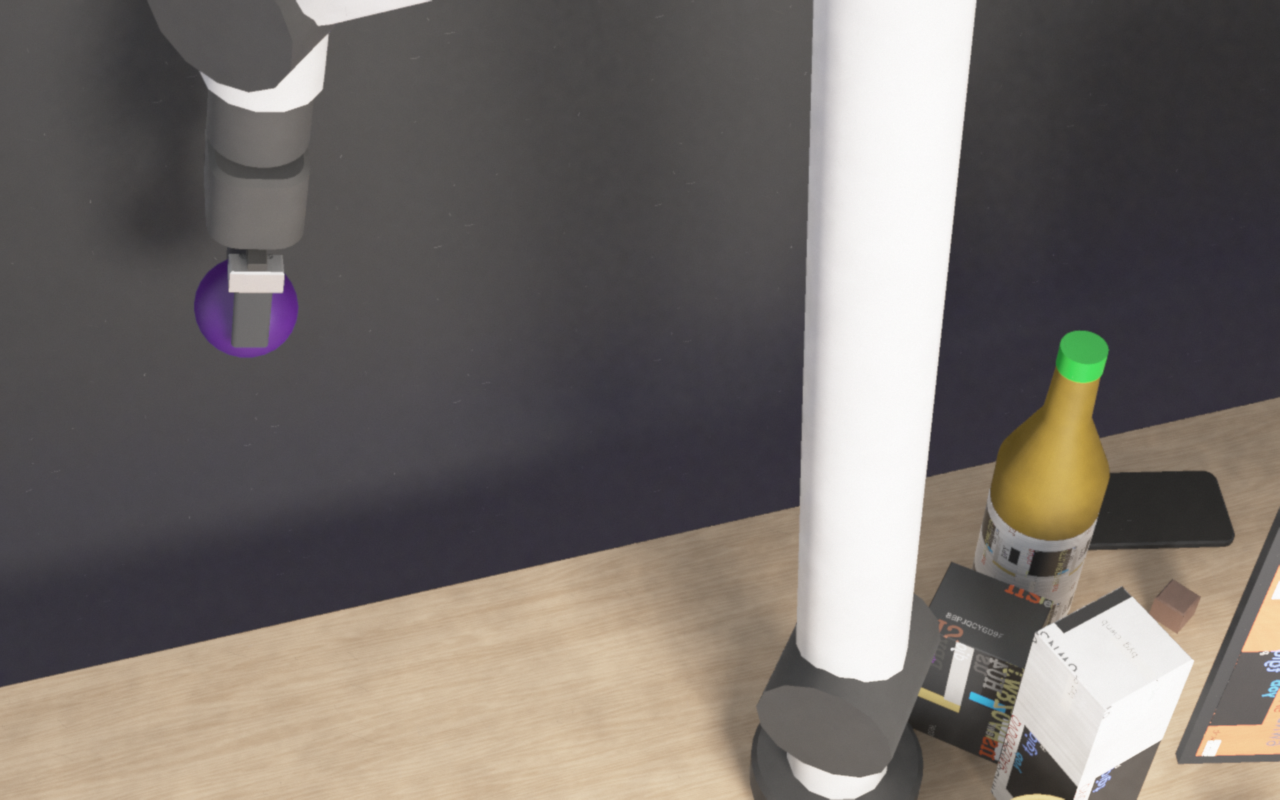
I want to know how far the block at pixel (1174, 606) is from the camera. (in cm) Round it. Leave out the unit.
Answer:
130
Between point (892, 233) and the phone at pixel (1162, 512), which is nearer the lens?
Answer:
point (892, 233)
distance camera the bottle at pixel (1049, 484)
(in cm) Round it. Leave out the unit.
Answer:
116
Straight-line distance, the block at pixel (1174, 606) to the bottle at pixel (1049, 484)? (in cm) Round it. Leave out the unit.
Answer:
22
How far apart are the phone at pixel (1162, 512) and point (852, 733) in real space, point to point? (in cm) Round it. Leave out the unit.
Answer:
43
Need the closer of the box at pixel (1092, 704) and point (771, 550) to the camera.
Answer:
box at pixel (1092, 704)
If you measured straight from point (771, 550) to the box at pixel (1092, 704) with a ruler, what would you get? (in cm) Round it. Leave out the unit.
Answer:
37
What is the depth value of point (1200, 622)? (in cm) Round it. Leave out the unit.
Answer:
132
